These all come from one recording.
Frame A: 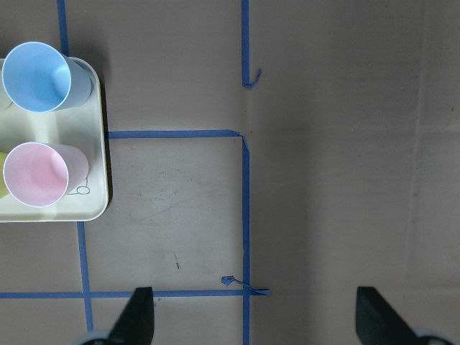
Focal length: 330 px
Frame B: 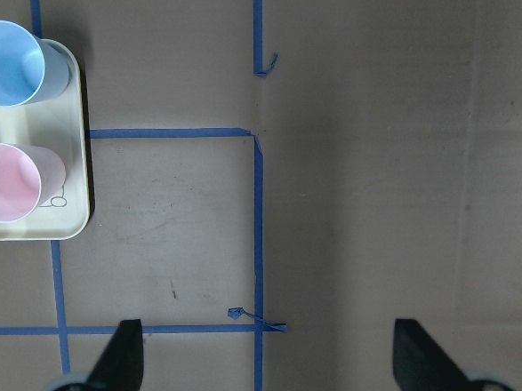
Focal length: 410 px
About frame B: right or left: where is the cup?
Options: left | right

left

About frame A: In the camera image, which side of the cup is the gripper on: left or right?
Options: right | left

right

